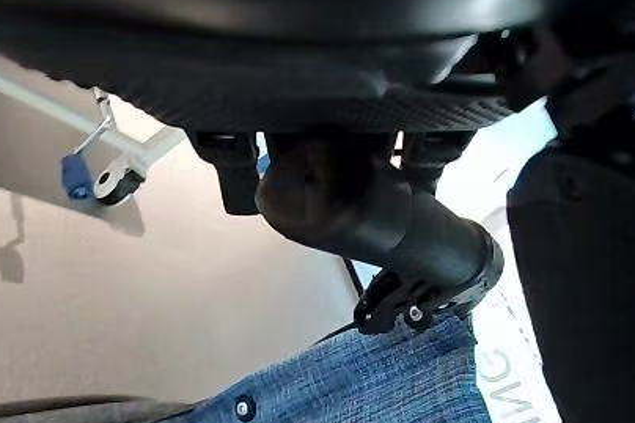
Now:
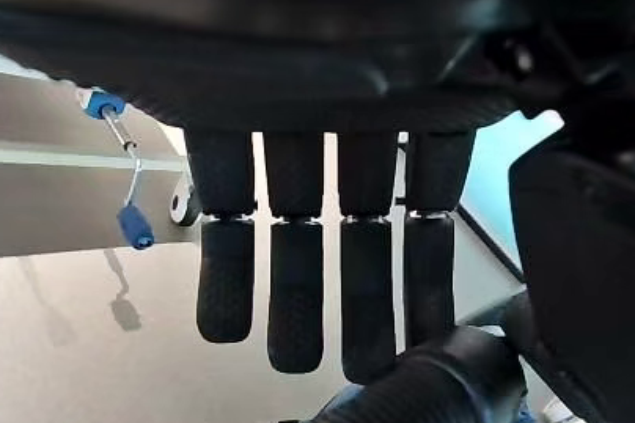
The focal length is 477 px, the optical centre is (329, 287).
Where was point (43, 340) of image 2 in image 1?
out of view
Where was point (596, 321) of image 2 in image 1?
on the gripper
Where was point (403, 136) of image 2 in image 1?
on the gripper
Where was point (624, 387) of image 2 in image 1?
on the gripper
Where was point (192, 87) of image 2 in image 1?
on the gripper
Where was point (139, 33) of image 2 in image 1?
on the gripper
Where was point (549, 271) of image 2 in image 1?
on the gripper
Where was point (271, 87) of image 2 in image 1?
on the gripper
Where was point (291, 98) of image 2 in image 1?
on the gripper
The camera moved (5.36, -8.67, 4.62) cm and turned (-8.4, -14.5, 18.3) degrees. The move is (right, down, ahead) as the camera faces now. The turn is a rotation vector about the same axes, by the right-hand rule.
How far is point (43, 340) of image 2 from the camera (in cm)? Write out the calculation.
Same point in image 1: out of view, so can't triangulate
Depth ≈ 87.2 cm
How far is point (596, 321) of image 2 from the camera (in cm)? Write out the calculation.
Same point in image 1: it moves with the camera, so can't triangulate
Depth ≈ 7.4 cm
